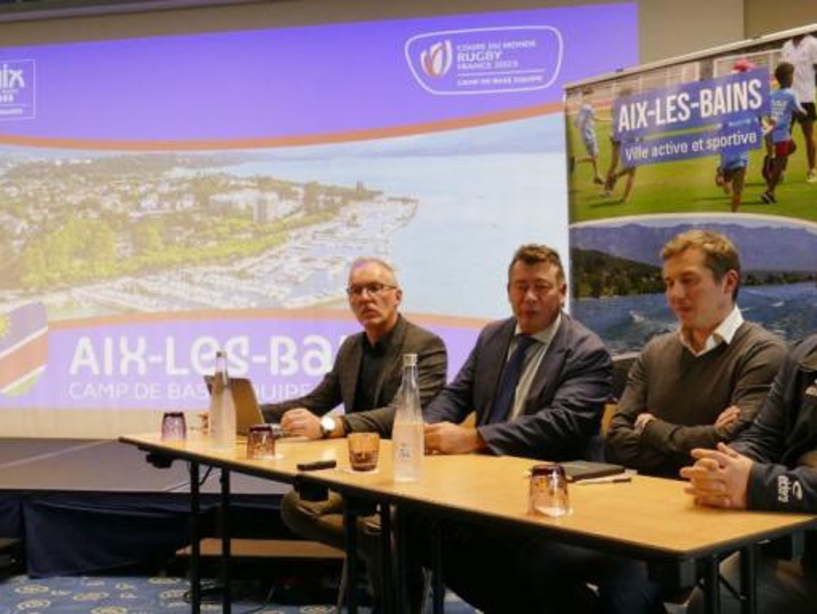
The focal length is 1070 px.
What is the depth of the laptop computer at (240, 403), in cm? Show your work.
Opposite edges: (205, 375), (246, 435)
Actual size ≈ 21.6 cm
Size in pixels = √((246 − 205)² + (435 − 375)²) = 73 px
Distance = focal length × actual size ÷ size in pixels = 1070 × 21.6 ÷ 73 = 316.6 cm
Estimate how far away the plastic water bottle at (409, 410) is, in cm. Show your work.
Opposite edges: (407, 354), (407, 483)
Actual size ≈ 27.8 cm
Size in pixels = 483 − 354 = 129 px
Distance = focal length × actual size ÷ size in pixels = 1070 × 27.8 ÷ 129 = 230.6 cm
